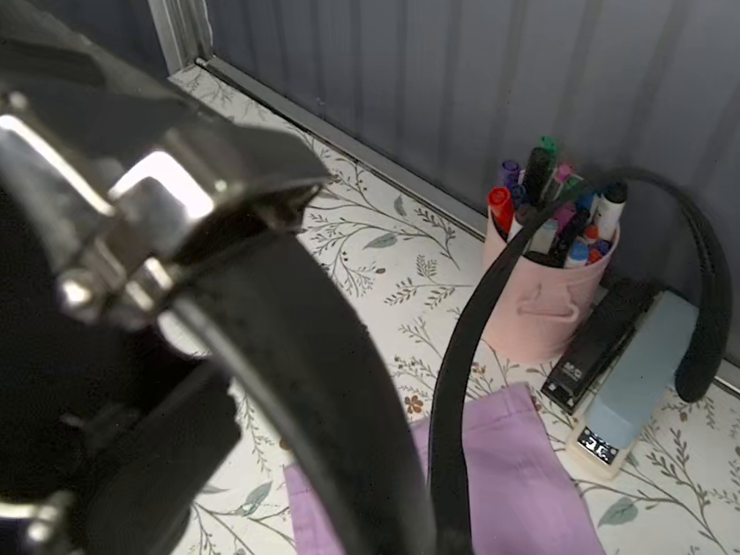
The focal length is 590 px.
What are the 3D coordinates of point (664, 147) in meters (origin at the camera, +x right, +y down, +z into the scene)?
(0.219, -0.090, 0.415)

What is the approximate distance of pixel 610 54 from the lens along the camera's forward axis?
0.402 metres

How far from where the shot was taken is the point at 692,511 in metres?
0.404

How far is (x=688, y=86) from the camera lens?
377 mm

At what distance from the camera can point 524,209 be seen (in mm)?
382

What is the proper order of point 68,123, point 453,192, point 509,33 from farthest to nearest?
1. point 453,192
2. point 509,33
3. point 68,123

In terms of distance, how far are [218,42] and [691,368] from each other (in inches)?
24.90

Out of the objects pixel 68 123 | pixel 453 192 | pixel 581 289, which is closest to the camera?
pixel 68 123

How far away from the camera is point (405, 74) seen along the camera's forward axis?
0.556m

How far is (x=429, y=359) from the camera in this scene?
478 mm

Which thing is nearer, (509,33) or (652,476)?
(652,476)

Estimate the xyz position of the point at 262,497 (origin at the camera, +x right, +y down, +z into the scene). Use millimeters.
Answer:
(-70, 137, 423)

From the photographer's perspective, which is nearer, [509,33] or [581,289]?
[581,289]

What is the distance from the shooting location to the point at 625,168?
449mm

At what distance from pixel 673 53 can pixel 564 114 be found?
10.0 cm

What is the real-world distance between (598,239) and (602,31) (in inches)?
5.44

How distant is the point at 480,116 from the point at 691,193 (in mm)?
189

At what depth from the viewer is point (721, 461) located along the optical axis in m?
0.423

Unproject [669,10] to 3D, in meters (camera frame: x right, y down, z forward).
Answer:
(0.195, -0.162, 0.357)

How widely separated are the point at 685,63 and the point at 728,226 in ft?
0.402

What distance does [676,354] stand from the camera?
0.411 metres

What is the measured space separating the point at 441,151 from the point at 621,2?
23.7 centimetres
